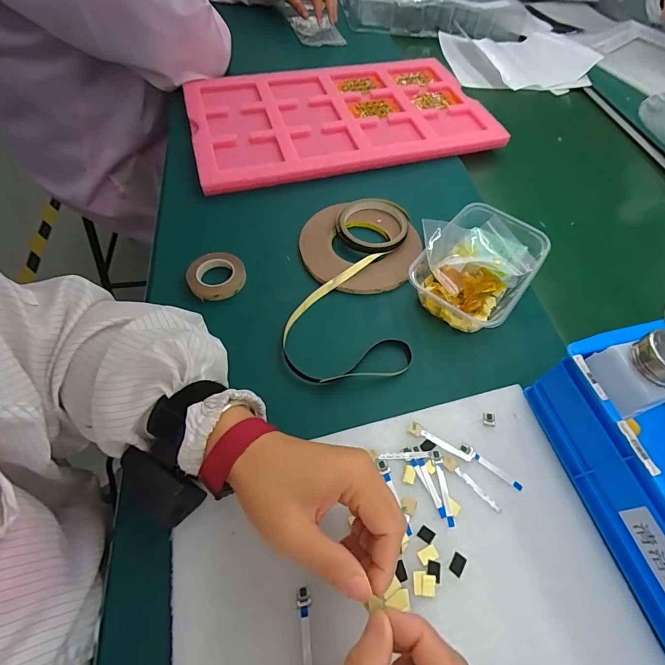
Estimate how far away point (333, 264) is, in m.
0.481
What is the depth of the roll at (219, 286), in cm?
44.5
